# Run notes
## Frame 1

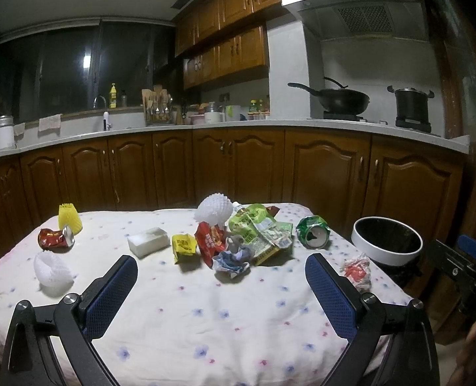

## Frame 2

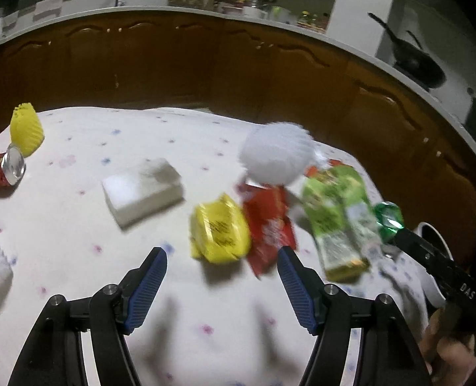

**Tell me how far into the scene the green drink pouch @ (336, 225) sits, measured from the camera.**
21.1 cm

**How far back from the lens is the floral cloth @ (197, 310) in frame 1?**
24.2 cm

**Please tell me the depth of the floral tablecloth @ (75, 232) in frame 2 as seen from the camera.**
15.5 cm

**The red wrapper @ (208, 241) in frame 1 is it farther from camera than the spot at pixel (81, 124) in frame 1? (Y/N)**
N

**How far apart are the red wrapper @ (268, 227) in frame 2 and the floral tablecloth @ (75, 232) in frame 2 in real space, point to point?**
19.0 cm

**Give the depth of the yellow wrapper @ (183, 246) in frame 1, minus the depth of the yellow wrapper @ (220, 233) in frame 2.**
18.2 cm

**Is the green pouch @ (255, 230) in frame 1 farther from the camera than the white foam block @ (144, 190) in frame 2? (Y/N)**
Y

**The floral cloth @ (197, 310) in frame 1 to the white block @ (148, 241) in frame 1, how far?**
18.7 cm

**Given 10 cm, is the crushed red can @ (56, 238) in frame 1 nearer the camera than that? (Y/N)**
N

